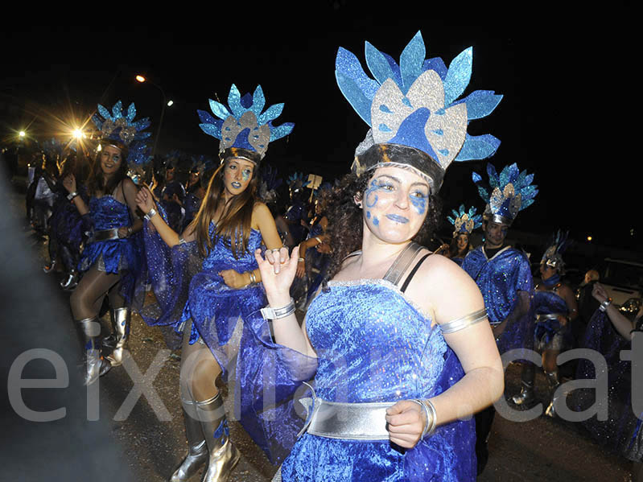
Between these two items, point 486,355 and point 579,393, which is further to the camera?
point 579,393

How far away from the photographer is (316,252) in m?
10.1

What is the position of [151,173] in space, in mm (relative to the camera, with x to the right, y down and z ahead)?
(-2748, -1095, 8639)

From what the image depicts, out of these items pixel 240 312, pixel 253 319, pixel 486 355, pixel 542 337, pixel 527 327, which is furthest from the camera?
pixel 542 337

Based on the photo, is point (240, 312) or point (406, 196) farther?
point (240, 312)

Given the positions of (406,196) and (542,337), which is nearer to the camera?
(406,196)

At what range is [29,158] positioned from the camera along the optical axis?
29329 millimetres

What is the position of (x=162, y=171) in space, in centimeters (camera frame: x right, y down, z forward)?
(-494, -216, 1662)

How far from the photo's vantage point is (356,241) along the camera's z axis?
2.35 m

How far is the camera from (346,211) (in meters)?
2.35

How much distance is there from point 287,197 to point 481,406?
17612mm

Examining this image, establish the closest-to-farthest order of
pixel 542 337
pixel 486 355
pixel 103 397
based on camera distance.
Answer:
pixel 486 355
pixel 103 397
pixel 542 337

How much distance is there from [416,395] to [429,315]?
272 millimetres

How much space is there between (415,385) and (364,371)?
0.18 metres

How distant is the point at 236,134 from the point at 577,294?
7932 mm

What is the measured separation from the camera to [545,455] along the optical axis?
16.7ft

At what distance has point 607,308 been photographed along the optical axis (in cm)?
410

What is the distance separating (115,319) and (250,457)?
2363 millimetres

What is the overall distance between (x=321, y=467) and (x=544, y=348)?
5.97 meters

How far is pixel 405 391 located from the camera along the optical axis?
175 cm

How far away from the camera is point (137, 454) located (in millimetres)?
3812

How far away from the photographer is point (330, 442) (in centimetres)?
185

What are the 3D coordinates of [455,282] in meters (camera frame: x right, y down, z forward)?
(0.44, 0.14, 1.75)
